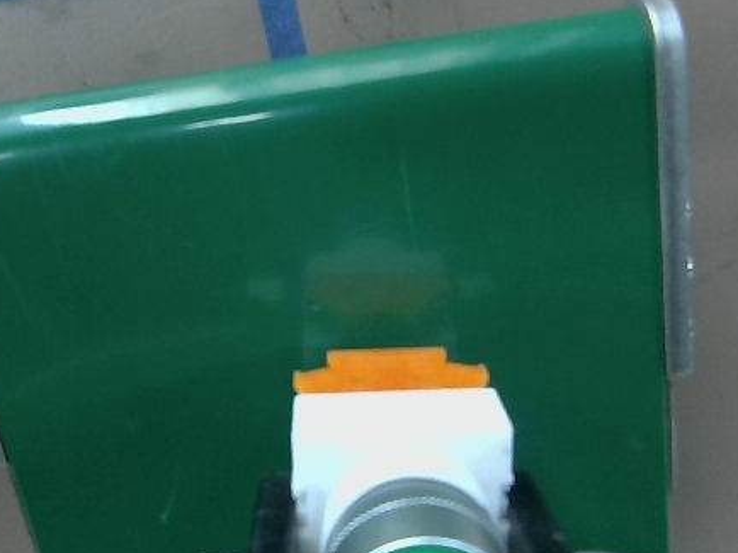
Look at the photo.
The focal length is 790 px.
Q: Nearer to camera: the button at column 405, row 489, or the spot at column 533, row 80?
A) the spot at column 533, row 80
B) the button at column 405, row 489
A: B
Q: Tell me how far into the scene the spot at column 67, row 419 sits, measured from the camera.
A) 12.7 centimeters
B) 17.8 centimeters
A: B
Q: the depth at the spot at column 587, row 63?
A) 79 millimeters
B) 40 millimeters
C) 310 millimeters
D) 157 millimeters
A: D
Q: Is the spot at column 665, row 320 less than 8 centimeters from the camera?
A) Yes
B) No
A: B
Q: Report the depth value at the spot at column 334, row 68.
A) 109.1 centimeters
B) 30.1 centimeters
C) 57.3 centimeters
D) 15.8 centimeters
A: D
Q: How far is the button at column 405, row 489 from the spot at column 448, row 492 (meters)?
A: 0.007 meters
